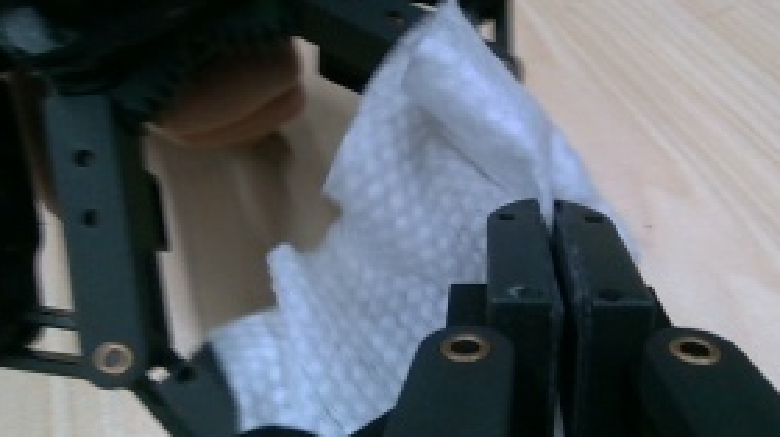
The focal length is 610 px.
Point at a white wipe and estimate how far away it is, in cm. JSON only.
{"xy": [452, 146], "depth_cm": 10.4}
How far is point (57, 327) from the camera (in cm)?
10.1
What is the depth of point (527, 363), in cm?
7.3
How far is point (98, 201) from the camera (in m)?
0.10
